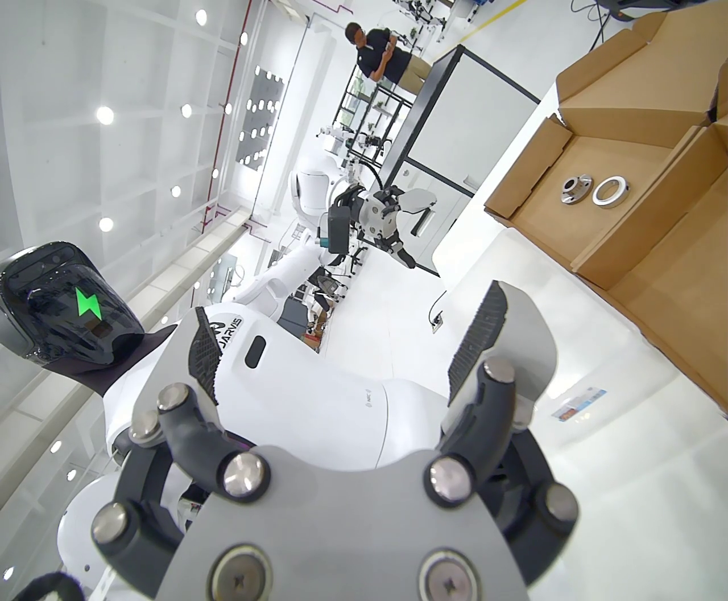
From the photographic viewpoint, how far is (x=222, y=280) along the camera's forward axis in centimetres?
660.4

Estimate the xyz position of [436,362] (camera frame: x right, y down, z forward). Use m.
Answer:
(0.650, 0.526, 2.035)

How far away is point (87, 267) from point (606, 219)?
84.8 cm

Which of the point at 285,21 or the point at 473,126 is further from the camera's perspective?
the point at 285,21

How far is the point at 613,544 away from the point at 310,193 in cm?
61.9

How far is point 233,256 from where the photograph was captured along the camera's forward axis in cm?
667.7

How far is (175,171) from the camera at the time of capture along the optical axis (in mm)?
5494

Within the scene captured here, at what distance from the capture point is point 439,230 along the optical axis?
44.28 inches

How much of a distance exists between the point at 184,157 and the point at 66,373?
21.709 ft

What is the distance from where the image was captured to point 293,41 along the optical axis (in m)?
5.69

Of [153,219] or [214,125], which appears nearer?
[153,219]

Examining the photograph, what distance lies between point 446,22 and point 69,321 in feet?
19.55

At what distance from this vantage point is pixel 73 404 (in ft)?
13.25

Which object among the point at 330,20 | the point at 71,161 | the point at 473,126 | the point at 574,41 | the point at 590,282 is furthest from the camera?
the point at 330,20

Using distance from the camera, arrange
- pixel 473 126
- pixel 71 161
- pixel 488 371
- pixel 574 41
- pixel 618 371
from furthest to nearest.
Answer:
1. pixel 71 161
2. pixel 574 41
3. pixel 473 126
4. pixel 618 371
5. pixel 488 371

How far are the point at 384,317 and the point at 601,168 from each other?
119.19 inches

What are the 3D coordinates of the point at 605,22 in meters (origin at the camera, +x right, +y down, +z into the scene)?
(1.448, -1.513, 1.287)

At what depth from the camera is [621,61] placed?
440mm

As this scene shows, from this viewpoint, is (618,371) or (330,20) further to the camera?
(330,20)

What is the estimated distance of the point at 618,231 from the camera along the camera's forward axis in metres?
0.31

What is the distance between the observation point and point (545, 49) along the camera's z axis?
186.0 centimetres

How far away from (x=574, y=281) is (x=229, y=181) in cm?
763.6

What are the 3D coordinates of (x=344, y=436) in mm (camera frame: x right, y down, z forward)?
(-7, 235, 442)
